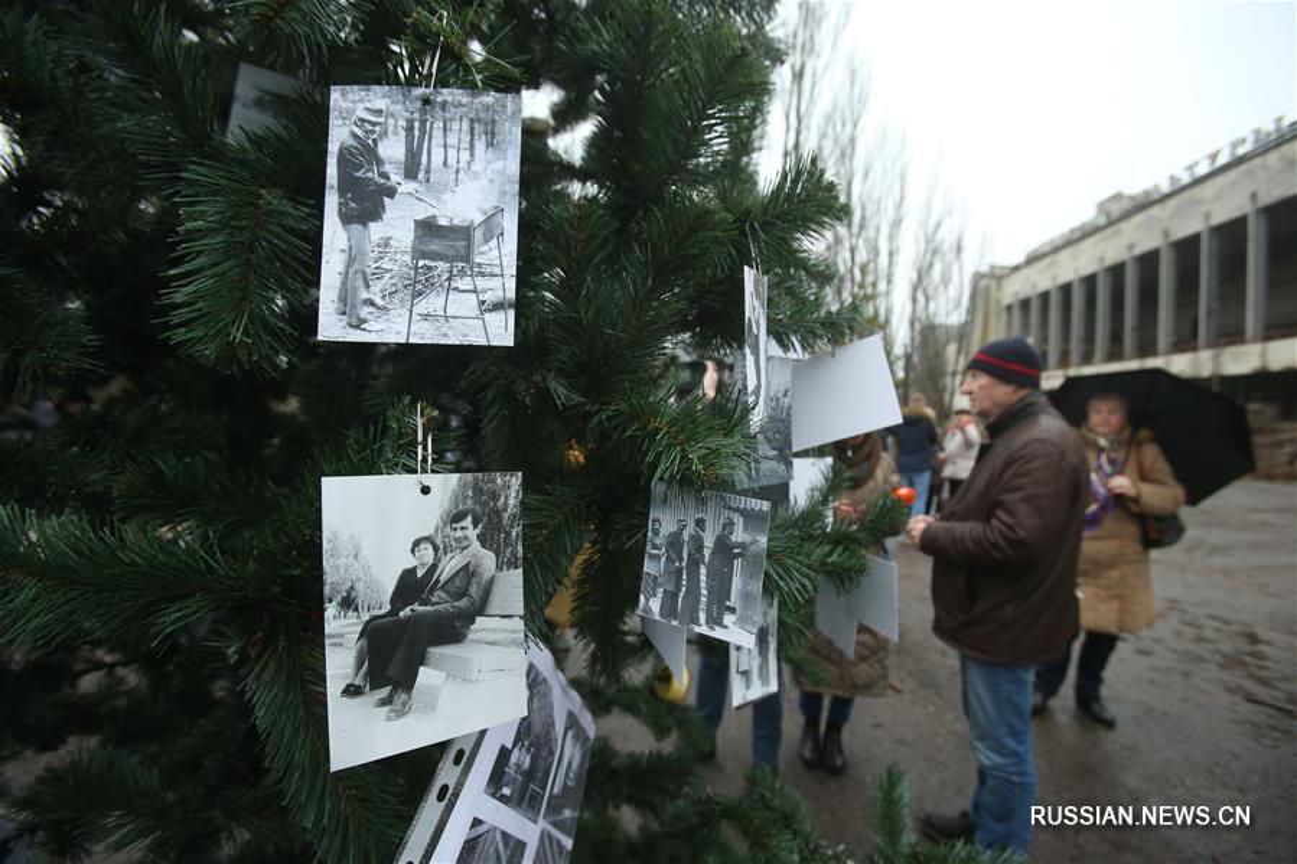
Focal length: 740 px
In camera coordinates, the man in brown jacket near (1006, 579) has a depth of 2.61 m.
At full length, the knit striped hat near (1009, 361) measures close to 0.25 m.
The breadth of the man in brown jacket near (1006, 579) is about 0.51 m.
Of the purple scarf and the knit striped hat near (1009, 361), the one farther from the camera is the purple scarf.
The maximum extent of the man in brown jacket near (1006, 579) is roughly 1.82 m.
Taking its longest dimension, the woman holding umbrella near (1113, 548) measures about 1.56 m.
